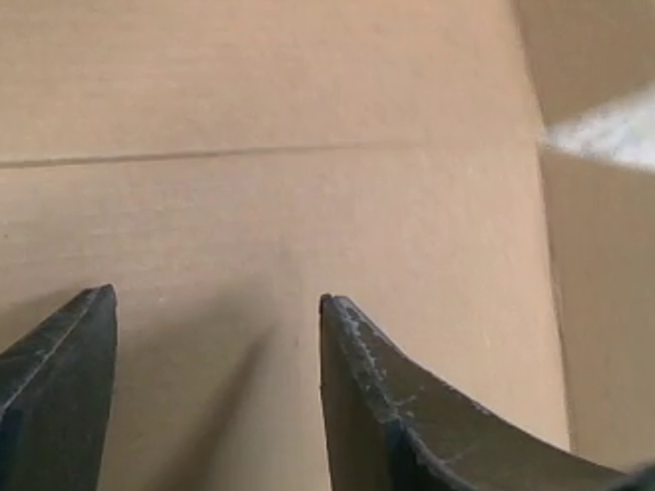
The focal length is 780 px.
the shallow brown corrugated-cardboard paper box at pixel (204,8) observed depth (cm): 17.5
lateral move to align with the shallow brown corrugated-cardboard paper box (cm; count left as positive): 0.4
